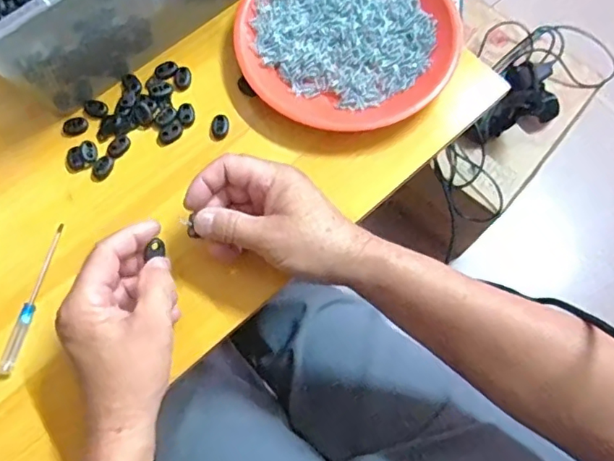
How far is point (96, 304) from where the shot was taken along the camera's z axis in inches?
13.49

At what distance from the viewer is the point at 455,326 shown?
0.371 metres

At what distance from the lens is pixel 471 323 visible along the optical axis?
1.193ft

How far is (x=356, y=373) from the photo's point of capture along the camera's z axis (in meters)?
0.521

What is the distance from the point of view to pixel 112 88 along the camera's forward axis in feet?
1.592

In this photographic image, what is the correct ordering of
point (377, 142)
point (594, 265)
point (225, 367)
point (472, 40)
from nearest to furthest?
point (377, 142) → point (225, 367) → point (472, 40) → point (594, 265)

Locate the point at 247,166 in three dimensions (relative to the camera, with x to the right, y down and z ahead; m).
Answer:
(-0.043, -0.046, 0.389)

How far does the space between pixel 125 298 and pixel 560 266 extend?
37.74 inches

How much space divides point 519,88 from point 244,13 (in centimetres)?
43.1

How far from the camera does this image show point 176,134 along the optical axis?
47.2 centimetres

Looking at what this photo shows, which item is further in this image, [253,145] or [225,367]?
[225,367]

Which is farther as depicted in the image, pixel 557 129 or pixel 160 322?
pixel 557 129

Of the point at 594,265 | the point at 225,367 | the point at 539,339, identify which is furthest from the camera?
the point at 594,265

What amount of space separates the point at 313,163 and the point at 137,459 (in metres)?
0.265

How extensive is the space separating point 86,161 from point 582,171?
0.963 m

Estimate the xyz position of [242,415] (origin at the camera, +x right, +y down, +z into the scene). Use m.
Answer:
(-0.061, 0.173, 0.515)

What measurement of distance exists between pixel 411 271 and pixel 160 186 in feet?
0.743

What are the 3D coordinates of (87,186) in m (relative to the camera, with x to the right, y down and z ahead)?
(-0.190, -0.038, 0.460)

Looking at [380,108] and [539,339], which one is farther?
[380,108]

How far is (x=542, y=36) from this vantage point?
0.790 m

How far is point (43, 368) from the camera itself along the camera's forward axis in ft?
1.370

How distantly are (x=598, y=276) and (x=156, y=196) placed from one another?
3.138ft

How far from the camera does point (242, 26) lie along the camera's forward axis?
18.87 inches
